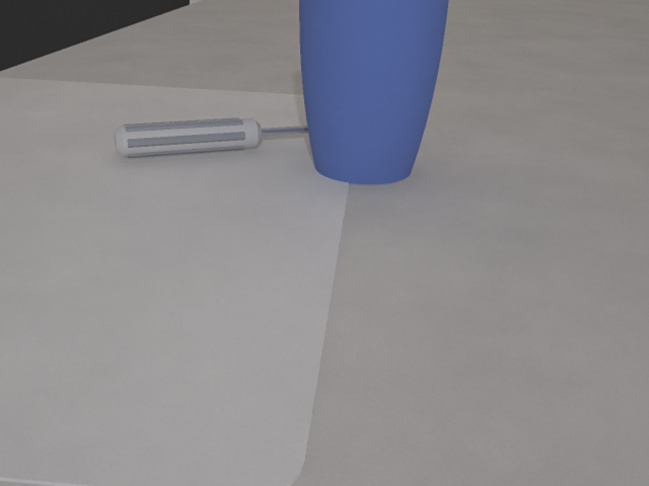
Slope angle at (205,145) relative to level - 68°
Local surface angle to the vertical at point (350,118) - 8°
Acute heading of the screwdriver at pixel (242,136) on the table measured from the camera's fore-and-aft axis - 68°
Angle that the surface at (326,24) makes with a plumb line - 2°
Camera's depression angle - 24°
